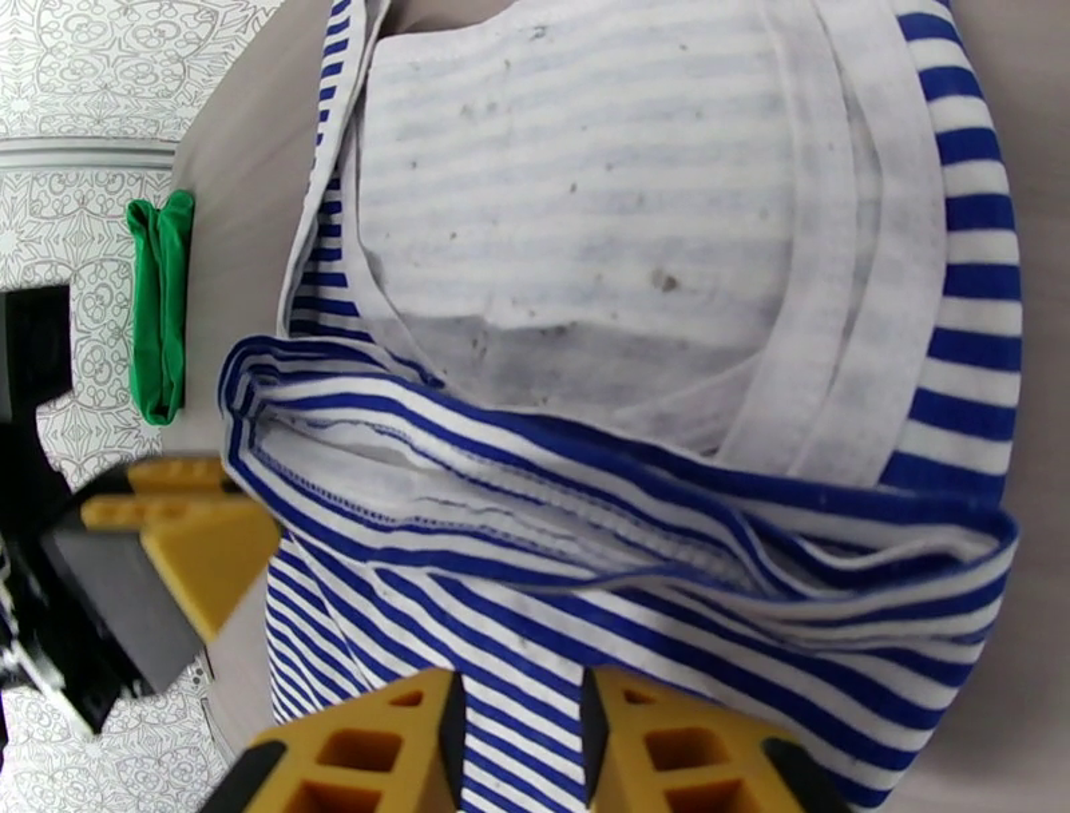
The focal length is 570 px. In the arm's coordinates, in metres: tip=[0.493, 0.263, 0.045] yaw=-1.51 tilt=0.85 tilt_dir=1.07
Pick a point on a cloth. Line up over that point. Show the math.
Cloth: at (520, 717)
Where the gripper would land: (614, 653)
Offset right in the picture ≈ -0.026 m
Offset up in the picture ≈ -0.027 m
Picture right, in the arm's axes = (cos(yaw), sin(yaw)) = (cos(-1.51), sin(-1.51)) = (0.061, -0.998)
Picture up, in the arm's axes = (-sin(yaw), cos(yaw)) = (0.998, 0.061)
Move = offset right · picture right + offset up · picture up = -0.026 · (0.061, -0.998) + (-0.027) · (0.998, 0.061) = (-0.029, 0.024) m
Goal = tip + move = (0.493, 0.263) + (-0.029, 0.024) = (0.464, 0.287) m
Distance to move = √((-0.029)² + 0.024²) = 0.038 m
Lined up before the move (within 0.02 m)? 0.038 ≥ 0.02, so no
